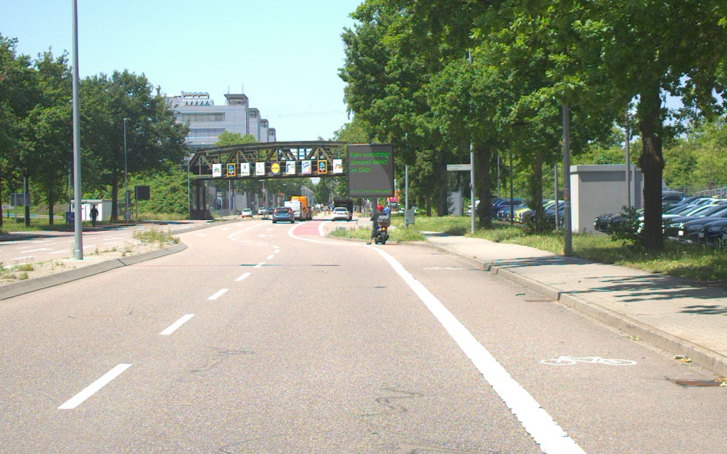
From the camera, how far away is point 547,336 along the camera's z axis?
57.2 ft

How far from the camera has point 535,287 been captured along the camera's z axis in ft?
89.4

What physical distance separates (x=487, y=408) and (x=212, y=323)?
778 centimetres

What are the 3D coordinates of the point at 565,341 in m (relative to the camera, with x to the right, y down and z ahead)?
(2.23, 1.26, 16.79)

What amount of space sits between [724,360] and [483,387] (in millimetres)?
2588

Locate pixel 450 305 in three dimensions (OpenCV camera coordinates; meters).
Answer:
(1.28, 1.15, 22.26)

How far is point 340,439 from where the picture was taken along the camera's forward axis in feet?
32.4

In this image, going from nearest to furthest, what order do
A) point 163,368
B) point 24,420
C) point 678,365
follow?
point 24,420
point 163,368
point 678,365

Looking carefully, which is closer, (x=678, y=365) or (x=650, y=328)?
(x=678, y=365)

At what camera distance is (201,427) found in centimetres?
1029

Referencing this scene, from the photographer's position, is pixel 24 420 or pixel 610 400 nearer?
pixel 24 420

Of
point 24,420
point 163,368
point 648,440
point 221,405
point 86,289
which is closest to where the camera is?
point 648,440

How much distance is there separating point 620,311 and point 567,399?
308 inches

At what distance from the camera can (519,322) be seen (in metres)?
19.5

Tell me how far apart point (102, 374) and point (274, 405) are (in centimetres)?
249

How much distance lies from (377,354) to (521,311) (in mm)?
6360

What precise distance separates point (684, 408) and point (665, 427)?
1096 millimetres

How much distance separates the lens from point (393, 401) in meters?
11.8

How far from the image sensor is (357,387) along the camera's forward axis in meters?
12.6

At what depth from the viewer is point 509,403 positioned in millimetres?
11659

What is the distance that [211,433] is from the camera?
10.1 meters

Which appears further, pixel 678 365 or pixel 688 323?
pixel 688 323

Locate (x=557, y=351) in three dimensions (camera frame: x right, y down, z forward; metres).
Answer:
(2.01, 1.29, 15.74)
